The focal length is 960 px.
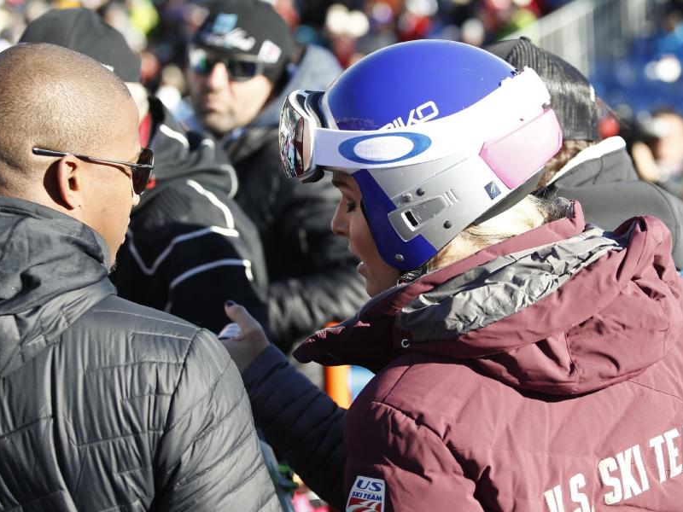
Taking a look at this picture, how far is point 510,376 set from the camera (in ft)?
5.98

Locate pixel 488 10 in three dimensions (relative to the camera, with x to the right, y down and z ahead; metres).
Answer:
(2.43, -4.06, 15.88)

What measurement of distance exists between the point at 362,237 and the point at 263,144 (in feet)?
8.45

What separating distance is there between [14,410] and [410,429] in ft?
2.42

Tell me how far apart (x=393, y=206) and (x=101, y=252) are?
2.18 ft

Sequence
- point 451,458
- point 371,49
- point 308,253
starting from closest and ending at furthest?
point 451,458
point 308,253
point 371,49

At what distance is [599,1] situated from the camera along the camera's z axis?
1560 centimetres

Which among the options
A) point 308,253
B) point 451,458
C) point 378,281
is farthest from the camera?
point 308,253

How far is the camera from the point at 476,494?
1798mm

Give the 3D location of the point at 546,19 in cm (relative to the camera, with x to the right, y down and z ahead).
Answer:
(332, -383, 1555)

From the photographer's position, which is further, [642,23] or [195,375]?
[642,23]

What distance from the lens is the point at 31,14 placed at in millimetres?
17792

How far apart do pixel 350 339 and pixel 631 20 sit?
1479 cm

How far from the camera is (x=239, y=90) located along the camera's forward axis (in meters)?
5.16

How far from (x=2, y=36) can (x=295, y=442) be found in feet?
53.9

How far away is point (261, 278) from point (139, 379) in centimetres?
179

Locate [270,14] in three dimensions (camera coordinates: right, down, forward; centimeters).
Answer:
(-40, -134, 532)

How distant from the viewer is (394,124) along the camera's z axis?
2.13 m

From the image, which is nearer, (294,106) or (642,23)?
(294,106)

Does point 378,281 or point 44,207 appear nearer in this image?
point 44,207

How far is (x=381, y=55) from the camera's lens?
2249 mm

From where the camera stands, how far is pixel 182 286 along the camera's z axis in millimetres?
3118

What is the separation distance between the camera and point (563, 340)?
1841mm
